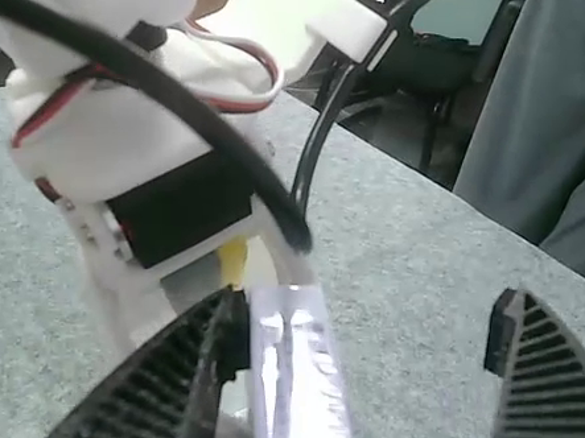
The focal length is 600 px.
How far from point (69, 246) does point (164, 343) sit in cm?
32.6

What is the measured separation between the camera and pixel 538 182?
29.70 inches

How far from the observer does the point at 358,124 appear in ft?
5.862

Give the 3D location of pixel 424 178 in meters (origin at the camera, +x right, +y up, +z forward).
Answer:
(0.123, 0.038, 0.559)

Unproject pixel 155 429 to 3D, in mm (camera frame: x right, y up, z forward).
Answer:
(-21, -32, 91)

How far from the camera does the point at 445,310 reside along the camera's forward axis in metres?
0.427

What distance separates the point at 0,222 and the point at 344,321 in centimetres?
24.3

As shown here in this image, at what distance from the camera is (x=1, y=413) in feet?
1.000

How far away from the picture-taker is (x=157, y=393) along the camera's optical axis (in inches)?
3.82

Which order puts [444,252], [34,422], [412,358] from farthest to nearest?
[444,252], [412,358], [34,422]

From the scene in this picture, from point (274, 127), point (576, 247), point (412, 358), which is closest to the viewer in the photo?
point (412, 358)

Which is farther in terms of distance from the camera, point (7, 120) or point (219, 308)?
point (7, 120)

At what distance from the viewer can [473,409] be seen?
1.192 feet

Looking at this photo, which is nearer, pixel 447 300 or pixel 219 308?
pixel 219 308

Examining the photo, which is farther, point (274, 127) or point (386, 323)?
point (274, 127)

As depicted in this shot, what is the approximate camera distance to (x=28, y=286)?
374mm

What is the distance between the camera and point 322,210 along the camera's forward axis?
0.493 metres

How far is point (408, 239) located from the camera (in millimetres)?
484

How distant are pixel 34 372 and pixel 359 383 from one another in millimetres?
183

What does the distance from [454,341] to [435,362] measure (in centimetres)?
2.7

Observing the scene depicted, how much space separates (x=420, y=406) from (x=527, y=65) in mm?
490

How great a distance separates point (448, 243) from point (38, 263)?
307 mm

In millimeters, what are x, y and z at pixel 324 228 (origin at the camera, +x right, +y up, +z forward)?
(25, -8, 474)
